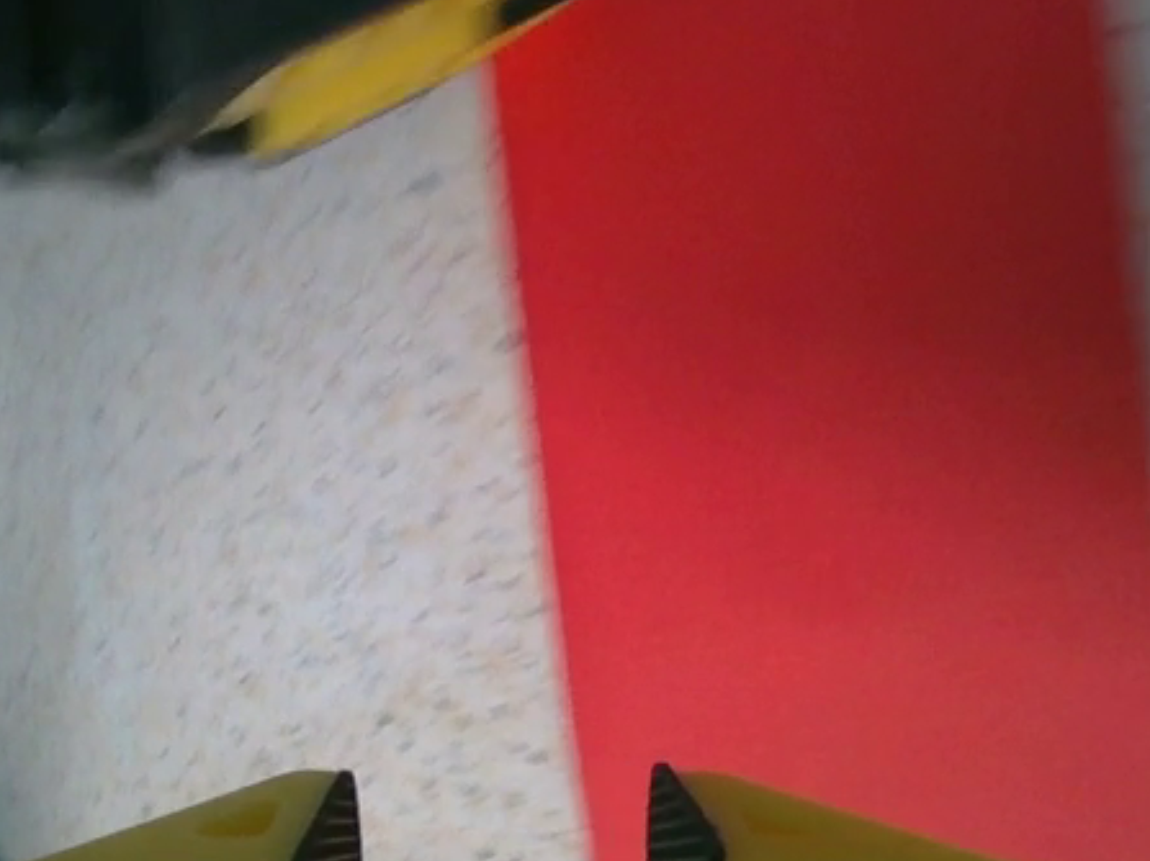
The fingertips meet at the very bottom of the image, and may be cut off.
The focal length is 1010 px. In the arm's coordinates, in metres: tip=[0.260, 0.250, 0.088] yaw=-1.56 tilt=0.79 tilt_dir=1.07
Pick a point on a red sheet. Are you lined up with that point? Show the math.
Red sheet: pixel (814, 160)
Where the gripper would land if lowered straight down: (856, 627)
Offset right in the image ~ -0.007 m
Offset up in the image ~ 0.071 m
Image right, in the arm's axes = (cos(yaw), sin(yaw)) = (cos(-1.56), sin(-1.56)) = (0.011, -1.000)
Image up, in the arm's axes = (-sin(yaw), cos(yaw)) = (1.000, 0.011)
Move = offset right * image right + offset up * image up = -0.007 * (0.011, -1.000) + 0.071 * (1.000, 0.011) = (0.071, 0.008) m
Goal = tip + move = (0.260, 0.250) + (0.071, 0.008) = (0.331, 0.258) m
Length of the move = sqrt(0.071**2 + 0.008**2) = 0.071 m
Lined up (within 0.02 m)? 0.071 >= 0.02, so no
